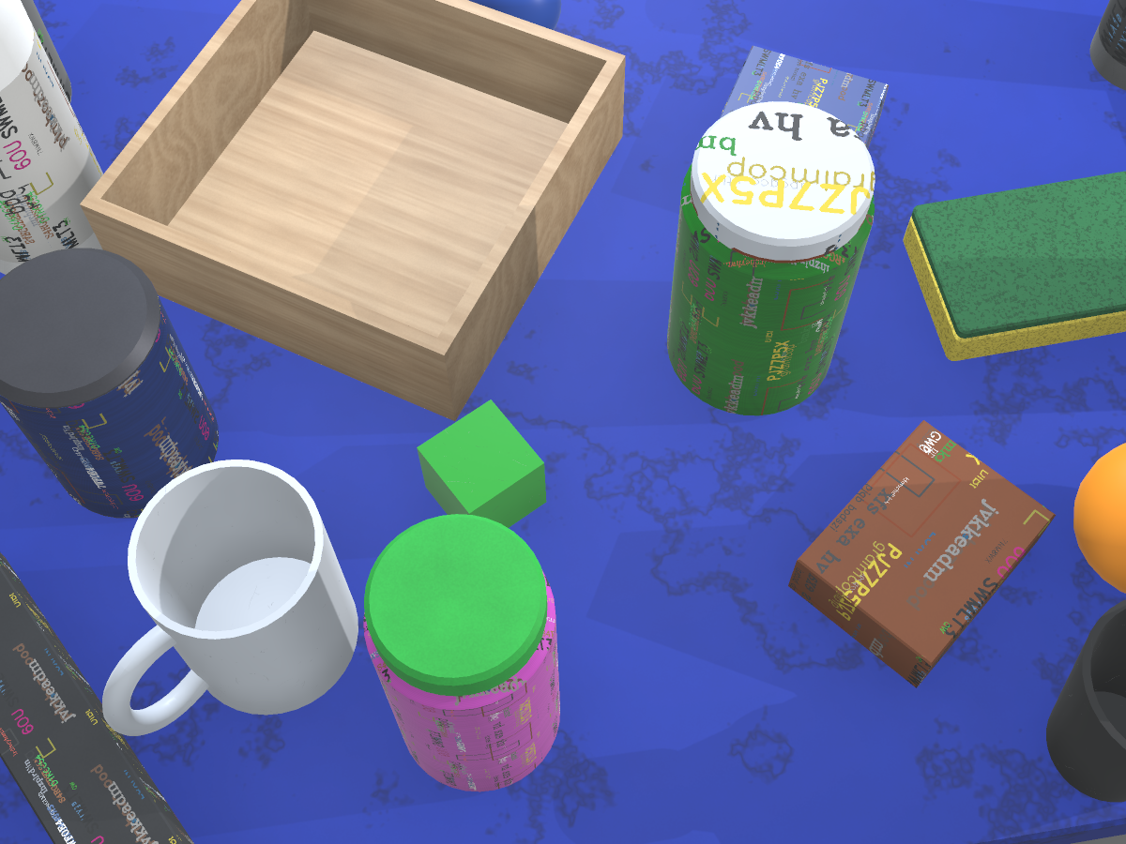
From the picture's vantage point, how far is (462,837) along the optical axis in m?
0.56

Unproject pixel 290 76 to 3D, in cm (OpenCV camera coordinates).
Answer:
(-14.5, -18.3, 74.9)

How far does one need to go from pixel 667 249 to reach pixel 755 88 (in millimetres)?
96

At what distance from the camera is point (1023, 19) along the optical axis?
766 millimetres

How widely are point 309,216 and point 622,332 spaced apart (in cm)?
16.9

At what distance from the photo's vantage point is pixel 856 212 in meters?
0.54

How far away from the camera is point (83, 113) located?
2.437ft

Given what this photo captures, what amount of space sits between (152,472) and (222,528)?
0.04 meters

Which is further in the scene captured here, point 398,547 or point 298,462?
point 298,462

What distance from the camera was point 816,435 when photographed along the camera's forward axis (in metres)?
0.65

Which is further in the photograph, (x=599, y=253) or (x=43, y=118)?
(x=599, y=253)

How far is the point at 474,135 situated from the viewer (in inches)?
28.69

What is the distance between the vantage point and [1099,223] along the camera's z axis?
2.190 ft

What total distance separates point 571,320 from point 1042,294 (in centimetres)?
21.8

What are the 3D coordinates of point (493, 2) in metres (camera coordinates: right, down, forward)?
(-0.036, -0.214, 0.721)

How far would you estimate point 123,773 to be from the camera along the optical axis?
0.53 meters
